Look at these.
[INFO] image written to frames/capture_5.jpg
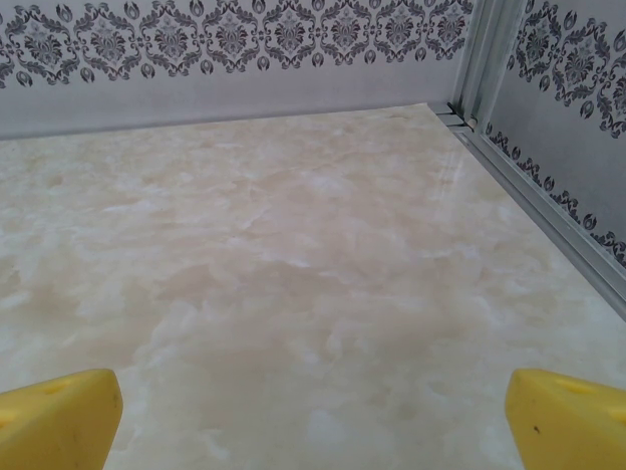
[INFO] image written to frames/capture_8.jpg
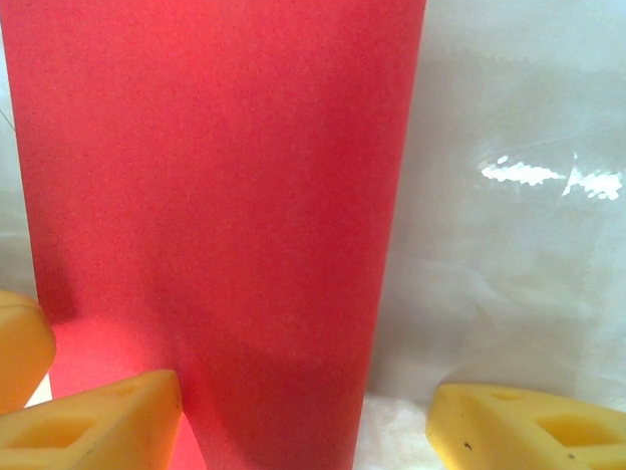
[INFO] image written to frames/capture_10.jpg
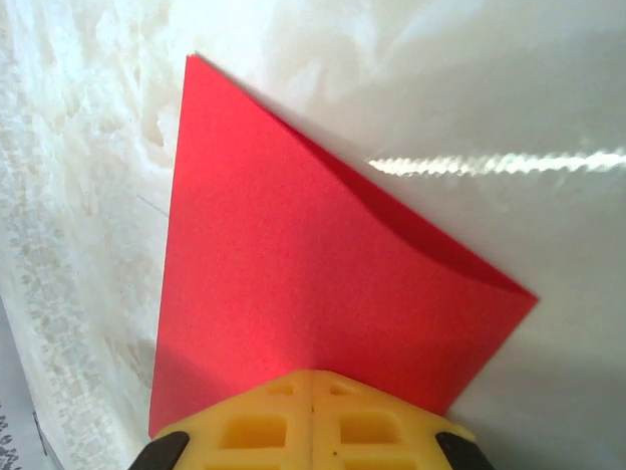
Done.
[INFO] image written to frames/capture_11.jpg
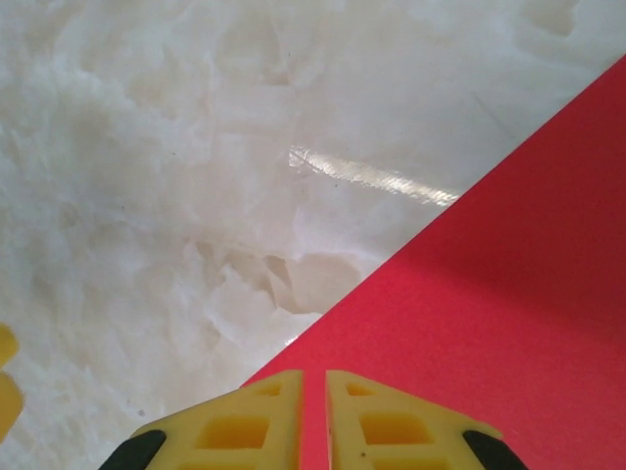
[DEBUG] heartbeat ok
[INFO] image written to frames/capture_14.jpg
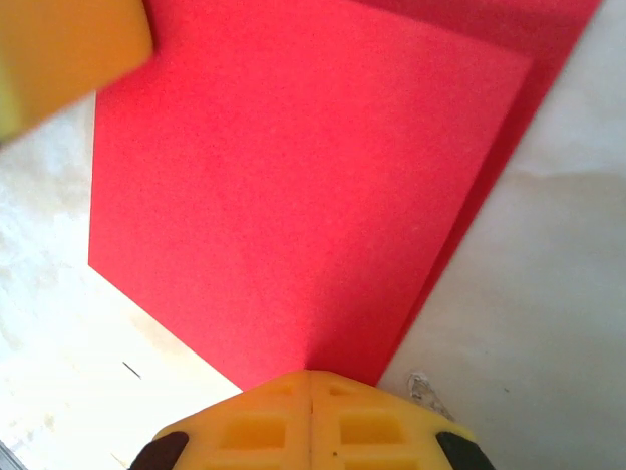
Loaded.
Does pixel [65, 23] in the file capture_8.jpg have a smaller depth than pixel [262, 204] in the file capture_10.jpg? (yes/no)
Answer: Yes
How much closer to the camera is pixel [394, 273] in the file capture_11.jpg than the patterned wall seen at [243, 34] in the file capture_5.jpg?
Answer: 32.2 cm
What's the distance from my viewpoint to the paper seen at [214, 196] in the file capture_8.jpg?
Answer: 7.1 cm
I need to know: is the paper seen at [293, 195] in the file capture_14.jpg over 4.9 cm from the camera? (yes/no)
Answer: Yes
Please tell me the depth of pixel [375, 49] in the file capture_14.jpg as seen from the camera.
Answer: 6.1 cm
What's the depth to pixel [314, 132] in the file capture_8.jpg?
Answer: 6.3 cm
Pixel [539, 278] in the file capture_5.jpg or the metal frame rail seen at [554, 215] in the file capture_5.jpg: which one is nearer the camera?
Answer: Pixel [539, 278] in the file capture_5.jpg
